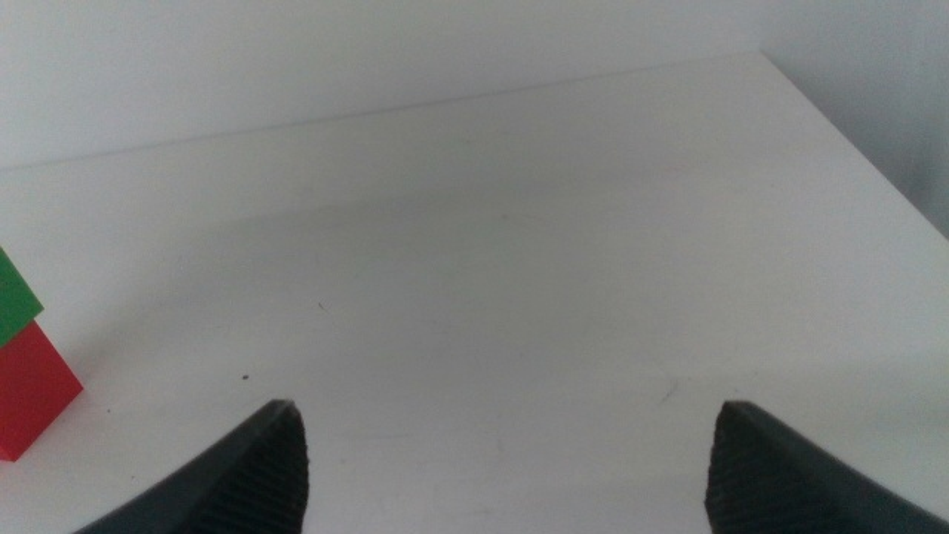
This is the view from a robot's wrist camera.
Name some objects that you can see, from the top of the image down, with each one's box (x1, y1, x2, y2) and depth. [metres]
1. green block: [0, 248, 43, 347], 0.334 m
2. red block: [0, 322, 83, 461], 0.347 m

